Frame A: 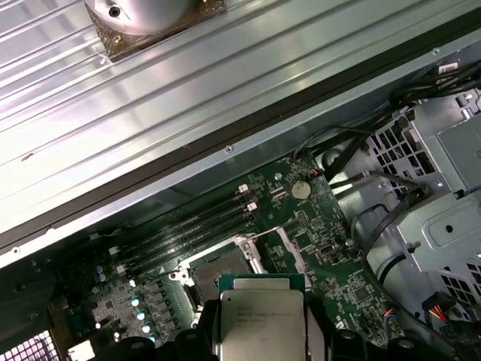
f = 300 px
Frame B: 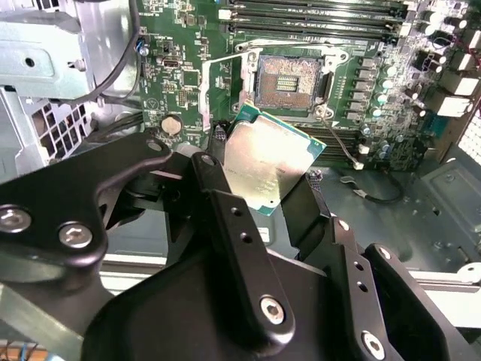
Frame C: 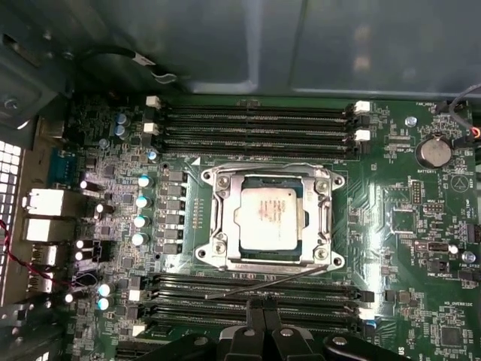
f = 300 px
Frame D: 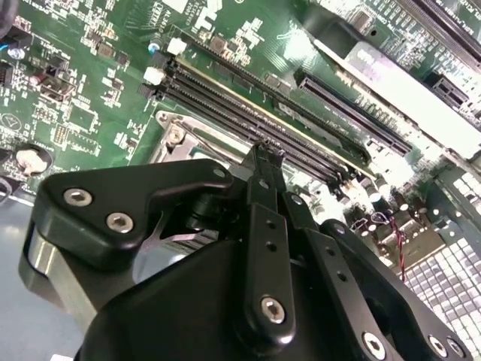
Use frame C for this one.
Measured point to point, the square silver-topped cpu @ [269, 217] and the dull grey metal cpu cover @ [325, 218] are 3.8 cm apart.
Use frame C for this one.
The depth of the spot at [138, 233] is 21.1 cm.
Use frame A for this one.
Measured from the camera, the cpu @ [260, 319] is 14.9 cm away.
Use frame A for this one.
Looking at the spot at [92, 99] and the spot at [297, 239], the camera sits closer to the spot at [297, 239].
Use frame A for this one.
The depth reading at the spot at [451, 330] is 21.7 cm.
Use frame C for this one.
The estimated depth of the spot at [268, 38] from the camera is 16.1 cm.
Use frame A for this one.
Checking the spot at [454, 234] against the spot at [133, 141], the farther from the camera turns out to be the spot at [133, 141].
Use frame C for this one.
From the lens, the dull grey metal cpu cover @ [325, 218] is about 20.3 cm away.
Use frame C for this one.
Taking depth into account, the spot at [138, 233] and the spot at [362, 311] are 15.7 cm apart.
